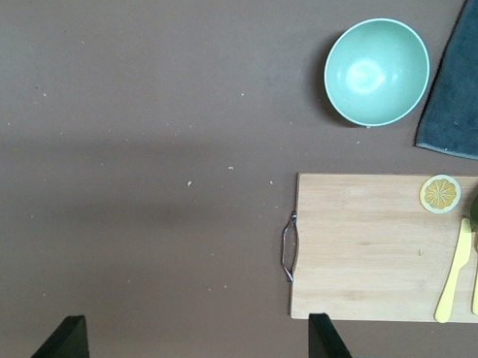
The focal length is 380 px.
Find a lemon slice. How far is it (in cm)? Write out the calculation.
Pixel: (440, 191)
Endpoints: (420, 194), (460, 194)
Size in the image = 460 − 420 = 40 px
Real size ≈ 5.8 cm
Distance from the camera = focal length × real size / size in the image = 380 × 5.8 / 40 = 55.1 cm
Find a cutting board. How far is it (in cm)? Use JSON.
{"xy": [373, 260], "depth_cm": 57.6}
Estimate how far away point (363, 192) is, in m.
0.55
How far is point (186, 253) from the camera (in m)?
0.59
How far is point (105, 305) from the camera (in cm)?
61.9
